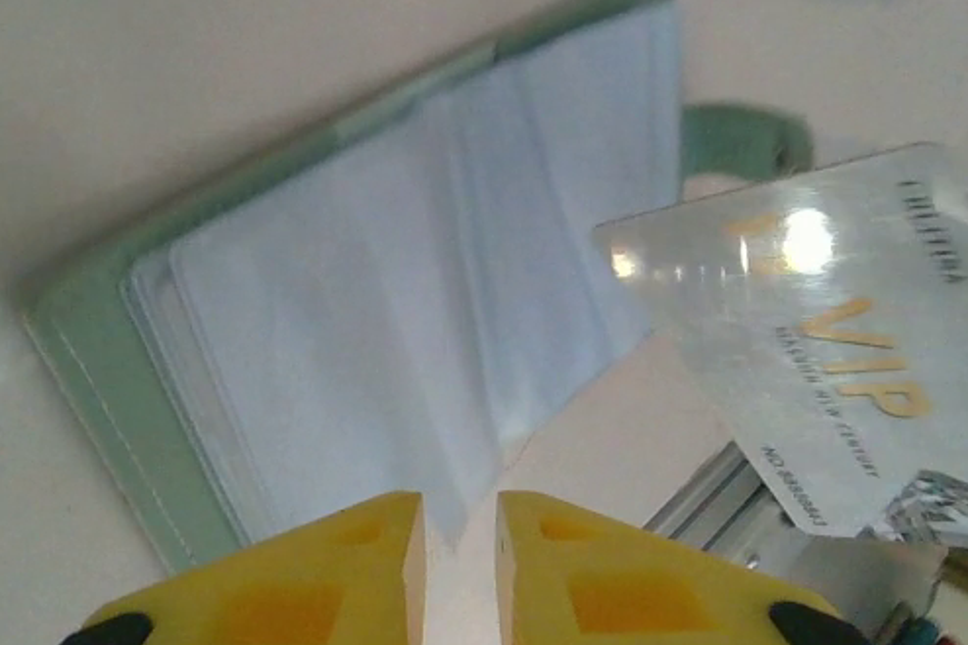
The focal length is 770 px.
jaw tips to the card at (829, 351) forward along the approach axis - 46 millimeters.
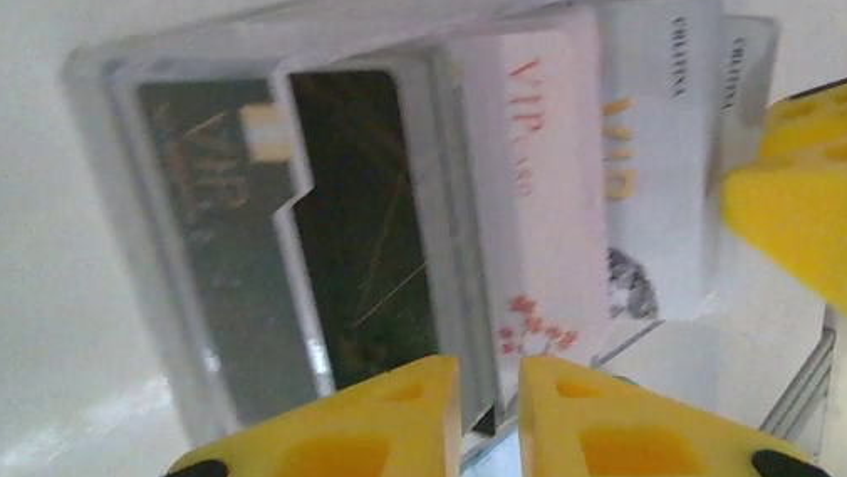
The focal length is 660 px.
jaw tips to the fanned credit cards at (529, 193) forward along the approach axis - 59 millimeters.
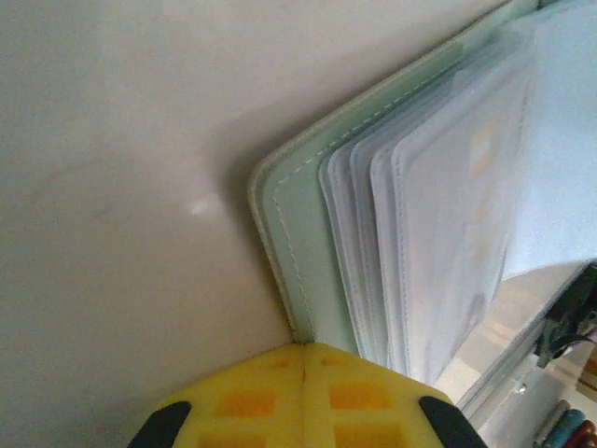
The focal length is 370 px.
jaw tips to the silver metal rail at (494, 385) forward along the approach axis - 112 millimeters.
